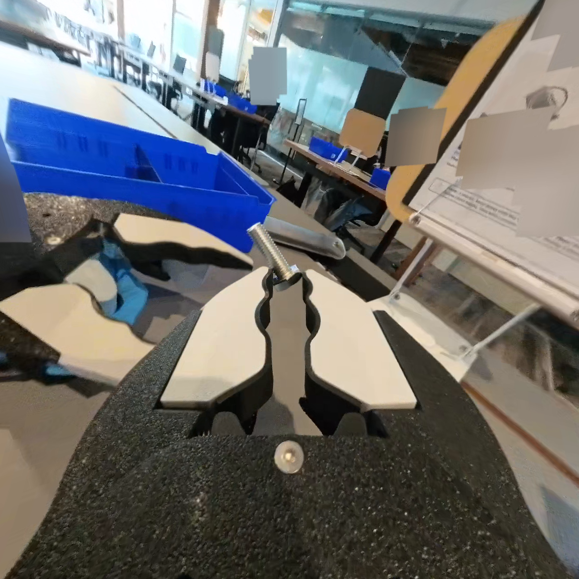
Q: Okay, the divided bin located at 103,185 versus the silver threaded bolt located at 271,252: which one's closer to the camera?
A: silver threaded bolt
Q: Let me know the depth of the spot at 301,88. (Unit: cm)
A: 451.5
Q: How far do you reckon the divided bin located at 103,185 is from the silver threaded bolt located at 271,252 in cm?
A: 21.6
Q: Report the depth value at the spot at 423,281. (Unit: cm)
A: 277.0
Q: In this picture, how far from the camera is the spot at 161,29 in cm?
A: 456.0
